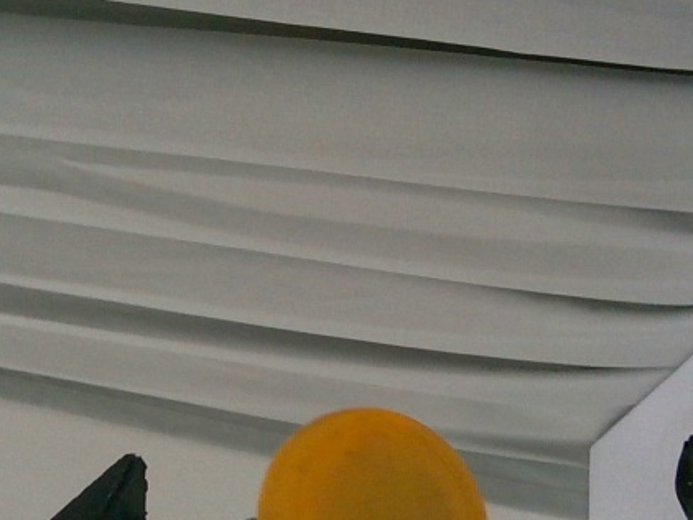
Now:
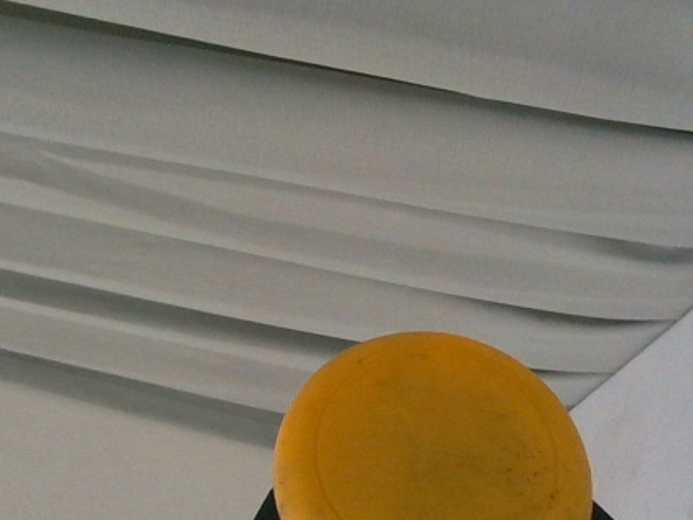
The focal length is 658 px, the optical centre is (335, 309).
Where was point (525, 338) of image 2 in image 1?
[579, 332]
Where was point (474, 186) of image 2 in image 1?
[516, 160]
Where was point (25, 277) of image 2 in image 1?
[52, 295]
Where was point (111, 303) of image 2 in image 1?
[139, 318]
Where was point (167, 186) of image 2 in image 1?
[187, 186]
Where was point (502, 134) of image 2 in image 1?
[544, 96]
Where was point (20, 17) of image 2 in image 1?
[22, 7]
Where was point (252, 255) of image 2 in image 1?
[281, 257]
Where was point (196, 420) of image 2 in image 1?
[234, 439]
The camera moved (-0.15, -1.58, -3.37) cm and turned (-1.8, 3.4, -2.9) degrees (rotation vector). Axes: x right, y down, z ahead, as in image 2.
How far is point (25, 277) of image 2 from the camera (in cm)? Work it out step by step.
Same point in image 1: (52, 295)
Lens distortion: small
Without the rotation = (52, 295) rotated by (1.8, -3.4, 2.9) degrees = (6, 258)
Shift in x = 6 − 25 = -19 px
Pixels from centre = 6 − 335 = -329 px
Depth = (focal length × move right − pixels from centre × move ahead) ÷ shift = (658 × (-0.15) − (-329) × (-3.37)) ÷ (-19) = (-98.7 − 1108.73) ÷ (-19) = -1207.43 ÷ (-19) = 63.5 cm
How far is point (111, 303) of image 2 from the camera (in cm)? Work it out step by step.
Same point in image 1: (139, 318)
Lens distortion: small
Without the rotation = (139, 318) rotated by (1.8, -3.4, 2.9) degrees = (96, 286)
Shift in y = 286 − 303 = -17 px
Pixels from centre = 286 − 309 = -23 px
Depth = (focal length × move down − pixels from centre × move ahead) ÷ shift = (658 × (-1.58) − (-23) × (-3.37)) ÷ (-17) = (-1039.64 − 77.51) ÷ (-17) = -1117.15 ÷ (-17) = 65.7 cm
